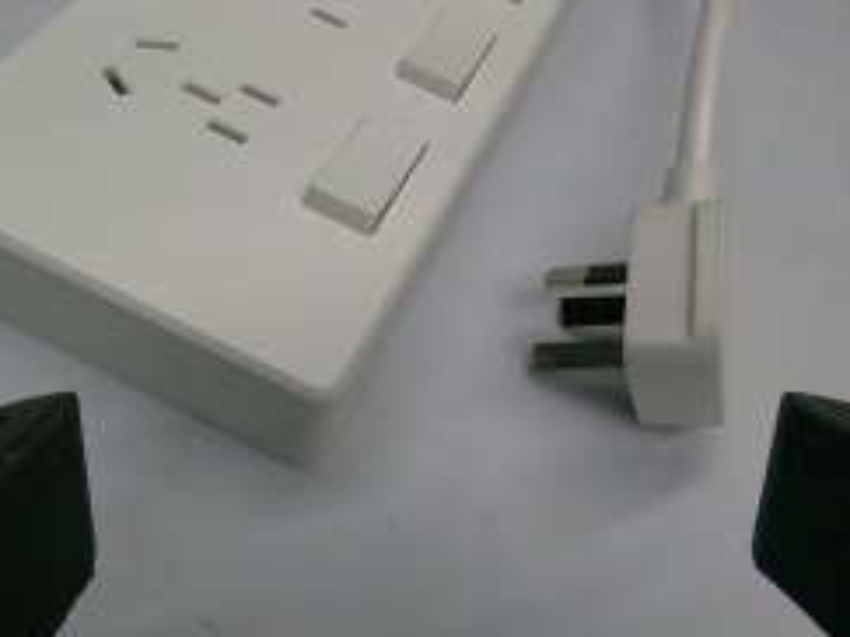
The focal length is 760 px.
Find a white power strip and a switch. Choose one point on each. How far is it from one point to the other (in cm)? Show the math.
White power strip: at (176, 190), depth ≈ 13.1 cm
Switch: at (355, 183), depth ≈ 13.8 cm
Gap in the image plane ≈ 3.1 cm
Depth gap = 13.8 - 13.1 = 0.7 cm
Straight-line distance = sqrt(gap in the image plane^2 + depth gap^2) = sqrt(3.1^2 + 0.7^2) = 3.2 cm
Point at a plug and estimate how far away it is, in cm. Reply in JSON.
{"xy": [666, 309], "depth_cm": 13.1}
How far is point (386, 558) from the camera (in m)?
0.132
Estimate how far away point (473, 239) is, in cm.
17.3
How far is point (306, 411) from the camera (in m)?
0.121
